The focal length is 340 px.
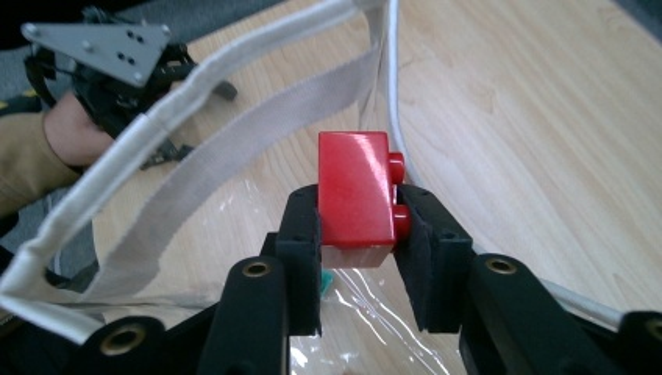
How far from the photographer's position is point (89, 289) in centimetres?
13.3

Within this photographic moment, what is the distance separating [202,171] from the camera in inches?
6.89

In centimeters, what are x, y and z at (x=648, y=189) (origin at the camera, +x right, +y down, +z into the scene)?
(27.4, 0.1, 28.9)

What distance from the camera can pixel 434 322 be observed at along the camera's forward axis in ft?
0.262

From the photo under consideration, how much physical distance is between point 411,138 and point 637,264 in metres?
0.210

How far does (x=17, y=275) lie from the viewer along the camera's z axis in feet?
0.340

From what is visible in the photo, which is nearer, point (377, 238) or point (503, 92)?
point (377, 238)

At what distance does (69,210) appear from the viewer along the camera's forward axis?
11.6 centimetres

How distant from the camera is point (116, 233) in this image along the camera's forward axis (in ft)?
1.109

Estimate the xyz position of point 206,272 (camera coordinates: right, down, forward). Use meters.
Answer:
(-0.114, 0.078, 0.313)

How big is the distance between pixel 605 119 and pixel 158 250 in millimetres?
385

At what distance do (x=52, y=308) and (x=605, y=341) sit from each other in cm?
13.9

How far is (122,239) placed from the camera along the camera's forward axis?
14.4 cm

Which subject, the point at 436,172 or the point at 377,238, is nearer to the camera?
the point at 377,238

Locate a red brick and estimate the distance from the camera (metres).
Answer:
(355, 191), 0.098 metres

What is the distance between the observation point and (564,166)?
30.5cm

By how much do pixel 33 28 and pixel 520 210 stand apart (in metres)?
0.386

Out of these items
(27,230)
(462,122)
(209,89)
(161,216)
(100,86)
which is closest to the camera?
(209,89)
